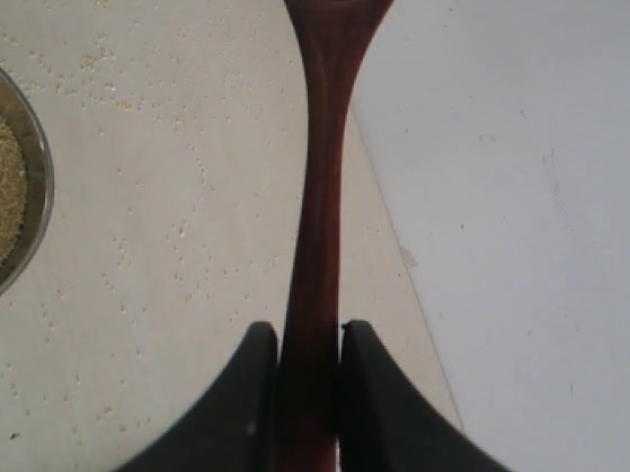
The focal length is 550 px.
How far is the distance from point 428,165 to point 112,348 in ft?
0.98

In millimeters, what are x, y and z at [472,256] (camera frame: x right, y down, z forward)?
(133, 17, 470)

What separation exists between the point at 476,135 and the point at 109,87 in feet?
0.92

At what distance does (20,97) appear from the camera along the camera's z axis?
0.24 m

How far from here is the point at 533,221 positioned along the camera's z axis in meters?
0.43

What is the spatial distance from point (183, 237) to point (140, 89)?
0.10 metres

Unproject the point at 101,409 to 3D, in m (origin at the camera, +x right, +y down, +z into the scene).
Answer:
(-0.109, 0.089, 0.291)

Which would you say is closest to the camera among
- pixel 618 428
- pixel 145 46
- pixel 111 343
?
pixel 111 343

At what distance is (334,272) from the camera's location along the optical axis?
10.8cm

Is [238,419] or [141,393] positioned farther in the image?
[141,393]

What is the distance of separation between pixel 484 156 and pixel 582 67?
94 mm

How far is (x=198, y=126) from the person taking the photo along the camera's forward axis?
38.9 cm

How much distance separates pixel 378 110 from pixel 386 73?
34 millimetres

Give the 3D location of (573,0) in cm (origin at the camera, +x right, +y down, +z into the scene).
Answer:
(17.9, -16.4, 38.4)

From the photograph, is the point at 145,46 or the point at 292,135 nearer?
the point at 145,46

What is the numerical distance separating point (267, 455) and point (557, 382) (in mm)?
410

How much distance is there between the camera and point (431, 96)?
0.47 meters

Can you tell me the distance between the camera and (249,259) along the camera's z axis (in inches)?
15.27

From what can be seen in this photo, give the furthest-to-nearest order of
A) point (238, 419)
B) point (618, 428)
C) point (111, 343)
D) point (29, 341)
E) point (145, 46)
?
1. point (618, 428)
2. point (145, 46)
3. point (111, 343)
4. point (29, 341)
5. point (238, 419)

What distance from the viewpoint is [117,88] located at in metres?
0.35

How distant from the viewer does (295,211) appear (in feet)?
1.43

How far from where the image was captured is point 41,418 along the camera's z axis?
0.887 feet

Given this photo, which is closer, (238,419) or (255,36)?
(238,419)
